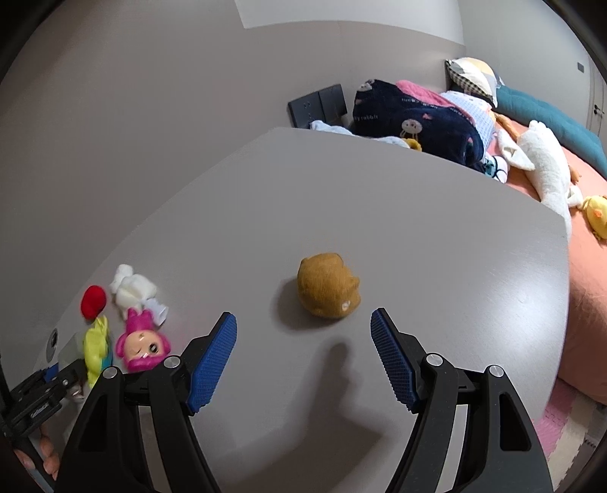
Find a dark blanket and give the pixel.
(410, 114)

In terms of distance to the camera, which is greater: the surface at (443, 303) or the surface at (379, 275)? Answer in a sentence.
The surface at (379, 275) is deeper.

